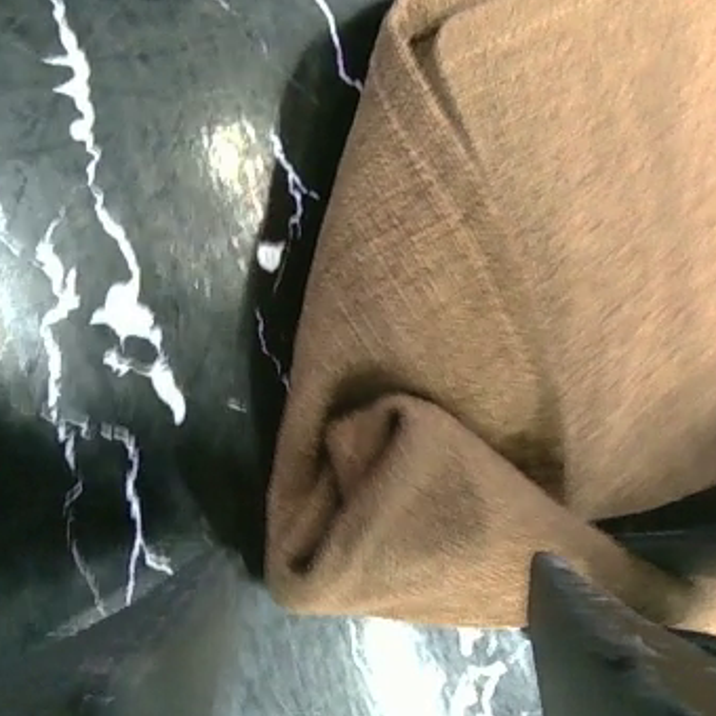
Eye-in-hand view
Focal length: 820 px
How far must I translate sideways so my jaws align with the cloth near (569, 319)?
Right 1.9 inches
How far ahead of the fingertips is the cloth, measured along the gripper's pointing direction?
~3.4 inches
